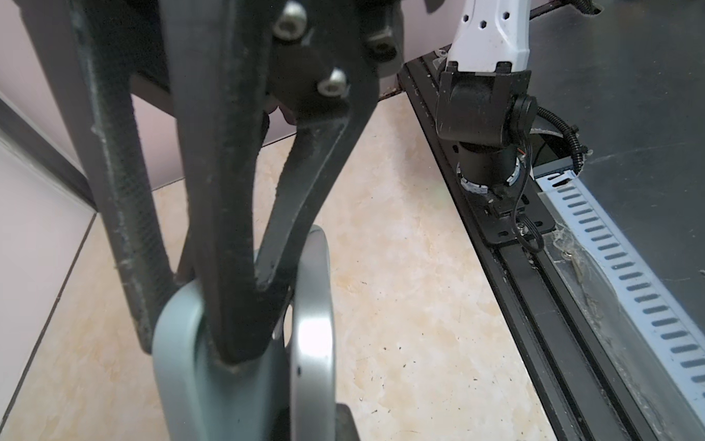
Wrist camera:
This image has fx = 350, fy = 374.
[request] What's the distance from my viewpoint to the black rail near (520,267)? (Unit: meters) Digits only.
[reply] 0.392
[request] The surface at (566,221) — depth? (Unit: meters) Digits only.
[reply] 0.408
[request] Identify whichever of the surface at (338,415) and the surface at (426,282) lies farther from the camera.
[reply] surface at (426,282)
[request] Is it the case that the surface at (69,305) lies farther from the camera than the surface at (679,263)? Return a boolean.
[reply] True
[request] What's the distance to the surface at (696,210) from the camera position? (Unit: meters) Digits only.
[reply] 0.381
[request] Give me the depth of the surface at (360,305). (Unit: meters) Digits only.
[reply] 0.415
